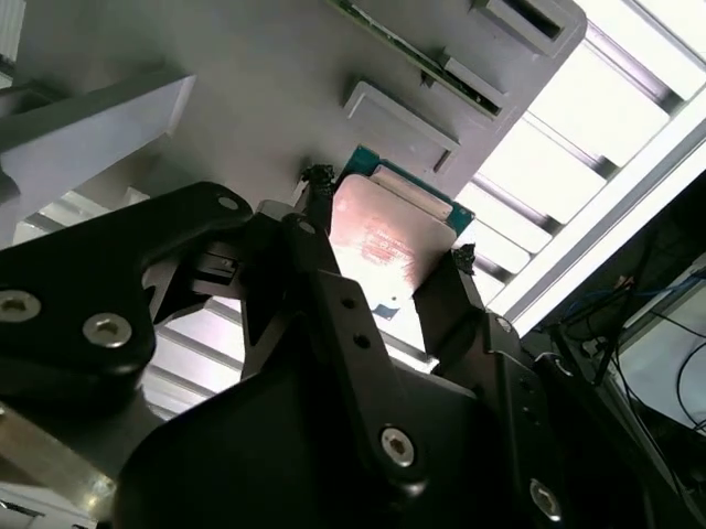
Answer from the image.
- does the cpu near x=386, y=241 exceed 300 mm in distance from the camera
Write 1 for yes and 0 for no.
= 0
- does the point at x=670, y=392 exceed 700 mm in distance from the camera
Write 1 for yes and 0 for no.
= 1
- does the point at x=182, y=365 exceed 500 mm in distance from the camera
Write 1 for yes and 0 for no.
= 0
- does the point at x=442, y=352 exceed 200 mm in distance from the camera
Write 1 for yes and 0 for no.
= 0
- does the point at x=603, y=271 exceed 2500 mm in distance from the camera
Write 1 for yes and 0 for no.
= 0
- does the point at x=103, y=183 exceed 110 mm in distance from the camera
Write 1 for yes and 0 for no.
= 1
